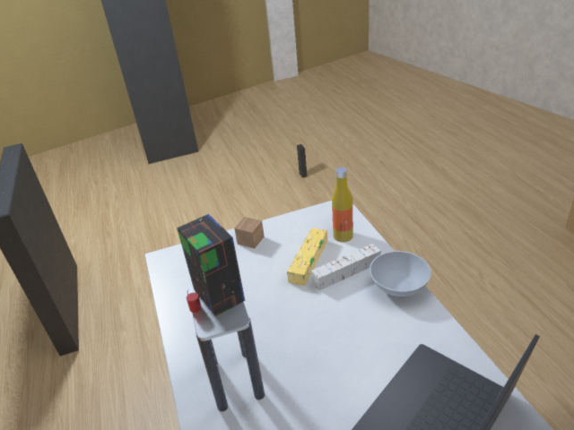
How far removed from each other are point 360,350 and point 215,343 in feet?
1.13

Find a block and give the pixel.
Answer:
(249, 232)

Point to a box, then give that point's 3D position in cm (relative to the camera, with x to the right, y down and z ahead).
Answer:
(212,263), at (-13.4, 8.7, 88.0)

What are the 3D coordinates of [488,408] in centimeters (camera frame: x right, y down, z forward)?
(39.9, 38.5, 98.8)

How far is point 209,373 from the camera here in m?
0.97

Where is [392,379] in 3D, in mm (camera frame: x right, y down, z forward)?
(225, 352, 1062)

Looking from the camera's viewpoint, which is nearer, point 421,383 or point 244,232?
point 421,383

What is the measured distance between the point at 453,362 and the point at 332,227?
1.869 feet

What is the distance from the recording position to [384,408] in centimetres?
100.8

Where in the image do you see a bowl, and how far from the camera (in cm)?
(400,272), 133.1 cm

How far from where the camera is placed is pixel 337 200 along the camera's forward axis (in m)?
1.39

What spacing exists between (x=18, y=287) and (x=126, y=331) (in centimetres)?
75.4

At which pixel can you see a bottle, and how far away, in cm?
(342, 208), 139.4 cm

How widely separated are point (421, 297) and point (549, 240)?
1.55m

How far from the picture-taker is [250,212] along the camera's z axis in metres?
2.89

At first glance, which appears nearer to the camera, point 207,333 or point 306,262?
point 207,333

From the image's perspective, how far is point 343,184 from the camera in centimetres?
136.5

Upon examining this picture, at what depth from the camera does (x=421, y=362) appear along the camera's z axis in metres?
1.09

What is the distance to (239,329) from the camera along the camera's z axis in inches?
36.24

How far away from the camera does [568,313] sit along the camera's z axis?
6.878 feet
